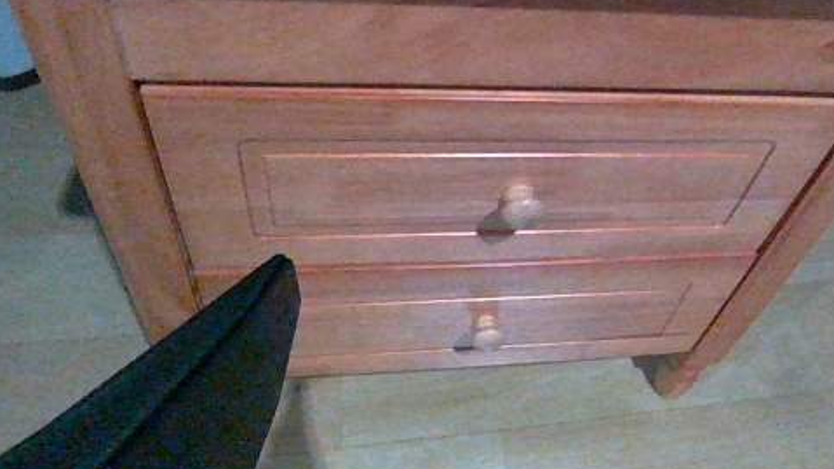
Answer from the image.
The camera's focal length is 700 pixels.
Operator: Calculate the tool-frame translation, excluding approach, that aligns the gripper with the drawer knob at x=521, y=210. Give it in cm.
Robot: 0.3 centimeters left; 15.1 centimeters down
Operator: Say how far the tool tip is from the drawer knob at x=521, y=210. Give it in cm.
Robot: 27.4 centimeters
